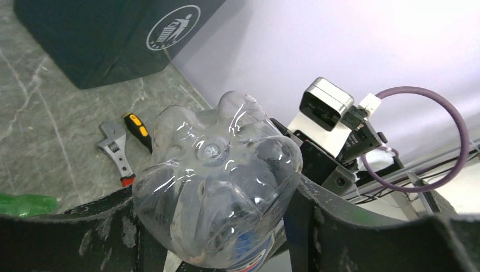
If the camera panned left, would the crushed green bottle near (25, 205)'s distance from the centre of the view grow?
no
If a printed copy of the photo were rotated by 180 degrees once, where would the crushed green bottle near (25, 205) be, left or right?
right
